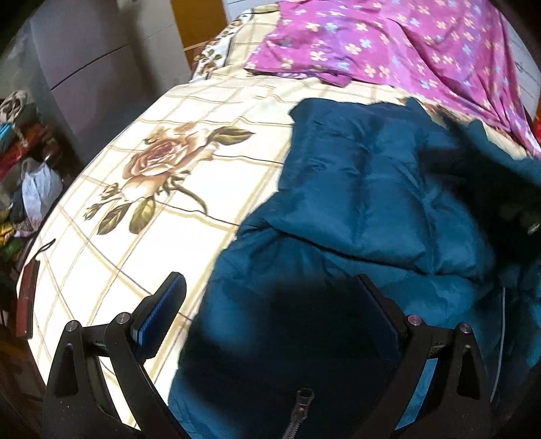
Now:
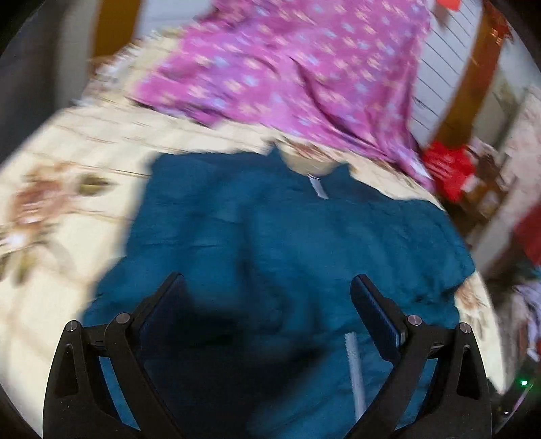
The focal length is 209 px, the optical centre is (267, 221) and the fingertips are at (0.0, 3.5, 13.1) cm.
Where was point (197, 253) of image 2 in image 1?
[372, 187]
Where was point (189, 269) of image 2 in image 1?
[369, 201]
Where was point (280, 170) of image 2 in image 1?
[427, 121]
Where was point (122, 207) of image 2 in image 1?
[269, 151]
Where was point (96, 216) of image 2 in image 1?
[239, 160]
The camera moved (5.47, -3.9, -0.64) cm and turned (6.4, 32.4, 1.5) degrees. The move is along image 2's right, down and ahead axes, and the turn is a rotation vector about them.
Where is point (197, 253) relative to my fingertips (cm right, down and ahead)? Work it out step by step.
In image 1: (372, 187)
Lens distortion: too large to triangulate
Depth by eye: about 18.2 cm
Right of the camera: about -6.4 cm
Down from the camera: about 3.0 cm
From the fingertips = (right, down, depth) - fingertips = (-6.4, 3.0, 18.2) - (0.0, 3.5, 13.1) = (-6.4, -0.5, 5.1) cm
Between the fingers? no
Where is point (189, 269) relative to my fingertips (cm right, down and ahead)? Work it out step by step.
In image 1: (369, 201)
Lens distortion: too large to triangulate
Depth by eye: about 16.8 cm
Right of the camera: about -6.8 cm
Down from the camera: about 4.2 cm
From the fingertips = (right, down, depth) - fingertips = (-6.8, 4.2, 16.8) - (0.0, 3.5, 13.1) = (-6.8, 0.7, 3.7) cm
Between the fingers? no
